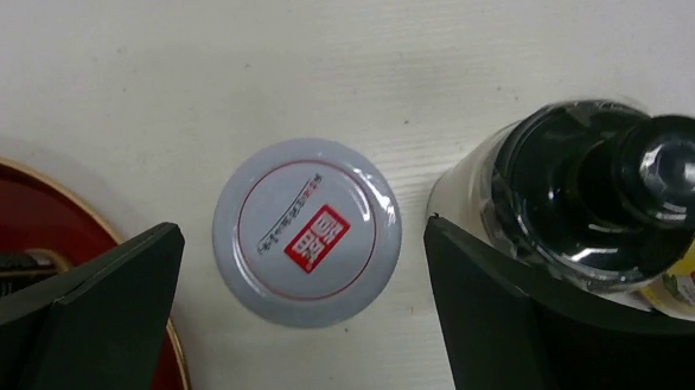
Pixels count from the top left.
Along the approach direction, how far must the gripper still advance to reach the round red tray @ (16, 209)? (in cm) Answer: about 6.4 cm
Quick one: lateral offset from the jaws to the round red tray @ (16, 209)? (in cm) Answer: 15.7 cm to the left
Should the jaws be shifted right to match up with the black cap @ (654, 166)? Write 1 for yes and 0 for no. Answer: 1
